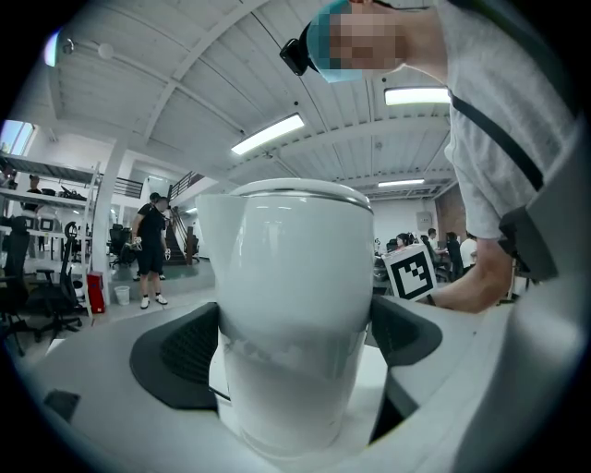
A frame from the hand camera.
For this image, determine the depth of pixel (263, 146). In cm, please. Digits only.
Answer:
217.9
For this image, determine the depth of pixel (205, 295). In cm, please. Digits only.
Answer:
217.2
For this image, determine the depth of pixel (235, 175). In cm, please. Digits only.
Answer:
281.8
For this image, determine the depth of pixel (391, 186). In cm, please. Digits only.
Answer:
336.4
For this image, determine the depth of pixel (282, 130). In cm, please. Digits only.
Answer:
140.7
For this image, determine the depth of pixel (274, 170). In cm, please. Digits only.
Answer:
301.2
